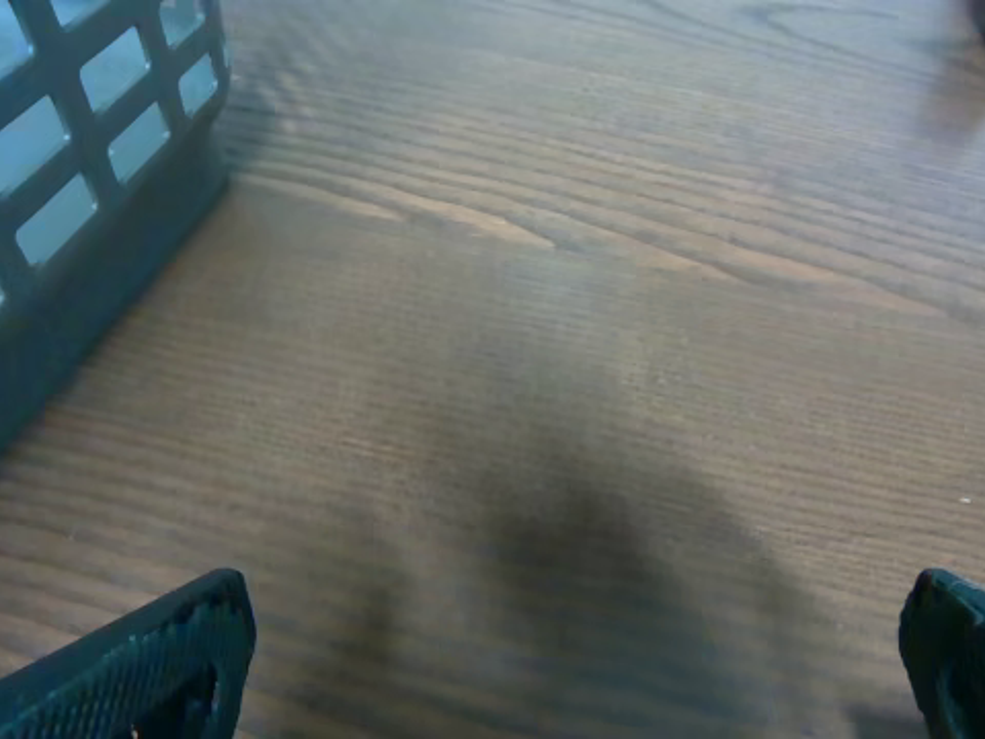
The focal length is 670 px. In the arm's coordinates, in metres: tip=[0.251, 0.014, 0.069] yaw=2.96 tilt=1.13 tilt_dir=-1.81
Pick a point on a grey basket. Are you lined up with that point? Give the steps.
Grey basket: pixel (70, 89)
Where the gripper would land if lowered vertically: (527, 719)
Error right in the image ≈ -0.122 m
Error up in the image ≈ 0.117 m
Image right, in the arm's axes = (cos(yaw), sin(yaw)) = (cos(2.96), sin(2.96)) = (-0.984, 0.181)
Image up, in the arm's axes = (-sin(yaw), cos(yaw)) = (-0.181, -0.984)
Move = error right × image right + error up × image up = -0.122 × (-0.984, 0.181) + 0.117 × (-0.181, -0.984) = (0.099, -0.137) m
New position = tip + move = (0.251, 0.014) + (0.099, -0.137) = (0.350, -0.123) m
Distance to move = √(0.099² + (-0.137)²) = 0.169 m
Lined up (within 0.02 m)? 0.169 ≥ 0.02, so no
